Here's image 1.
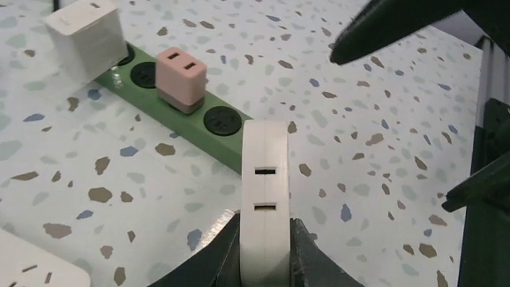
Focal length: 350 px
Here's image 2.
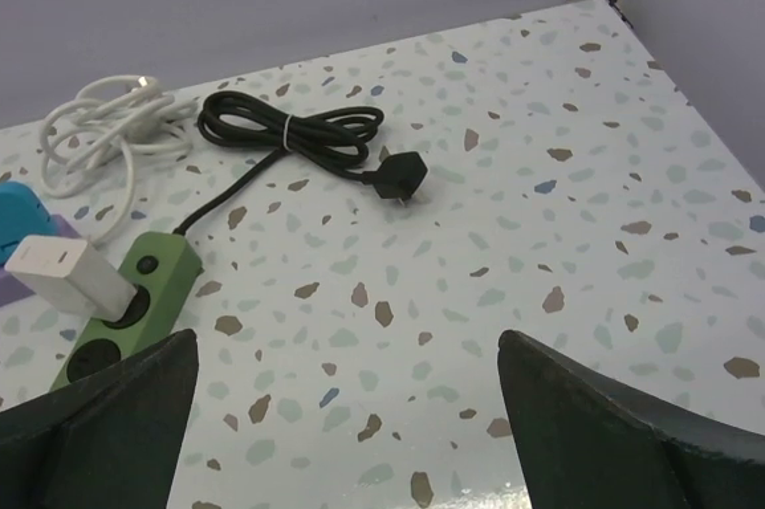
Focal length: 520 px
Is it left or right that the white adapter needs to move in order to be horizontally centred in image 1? right
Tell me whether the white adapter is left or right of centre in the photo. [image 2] left
